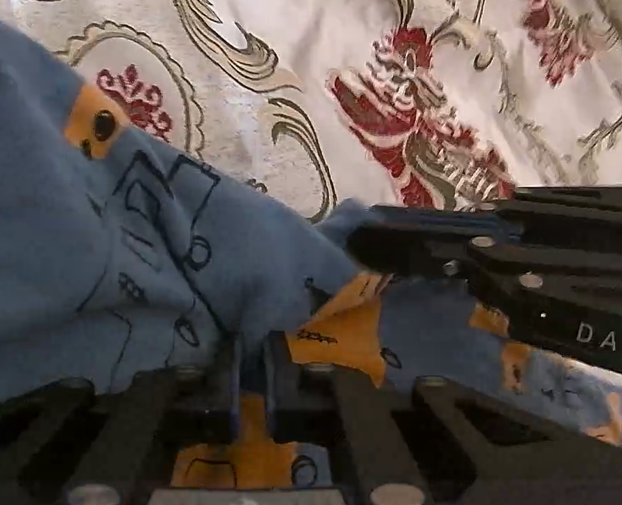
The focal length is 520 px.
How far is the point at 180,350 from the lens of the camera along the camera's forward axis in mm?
138

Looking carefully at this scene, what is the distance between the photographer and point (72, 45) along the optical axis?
16.0cm

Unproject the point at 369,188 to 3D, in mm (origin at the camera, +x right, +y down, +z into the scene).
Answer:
(27, -29, 240)

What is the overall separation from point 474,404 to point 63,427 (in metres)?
0.073

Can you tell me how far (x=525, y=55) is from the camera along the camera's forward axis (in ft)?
1.362

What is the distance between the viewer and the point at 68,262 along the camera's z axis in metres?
0.114

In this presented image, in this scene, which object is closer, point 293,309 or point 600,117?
point 293,309

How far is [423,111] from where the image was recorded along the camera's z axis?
323 millimetres

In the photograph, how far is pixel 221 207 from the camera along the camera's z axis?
5.85 inches

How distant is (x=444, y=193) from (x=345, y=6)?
131 mm

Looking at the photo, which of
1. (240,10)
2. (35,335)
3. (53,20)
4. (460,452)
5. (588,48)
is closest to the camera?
(460,452)

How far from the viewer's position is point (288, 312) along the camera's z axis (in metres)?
0.158

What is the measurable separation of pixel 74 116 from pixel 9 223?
0.036m

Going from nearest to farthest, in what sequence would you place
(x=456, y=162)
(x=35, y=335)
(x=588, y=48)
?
(x=35, y=335) → (x=456, y=162) → (x=588, y=48)

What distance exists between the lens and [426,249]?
0.173m

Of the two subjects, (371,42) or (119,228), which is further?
(371,42)

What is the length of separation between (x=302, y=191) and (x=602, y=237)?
12.5 centimetres

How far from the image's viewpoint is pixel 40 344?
11.2 centimetres

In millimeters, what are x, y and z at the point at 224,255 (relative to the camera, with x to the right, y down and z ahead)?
(-25, 1, 149)

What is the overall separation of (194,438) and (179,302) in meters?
0.055

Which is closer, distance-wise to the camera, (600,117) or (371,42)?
(371,42)

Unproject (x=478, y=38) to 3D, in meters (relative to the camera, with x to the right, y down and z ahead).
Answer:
(0.131, -0.159, 0.357)

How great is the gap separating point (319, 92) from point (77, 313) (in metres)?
0.175
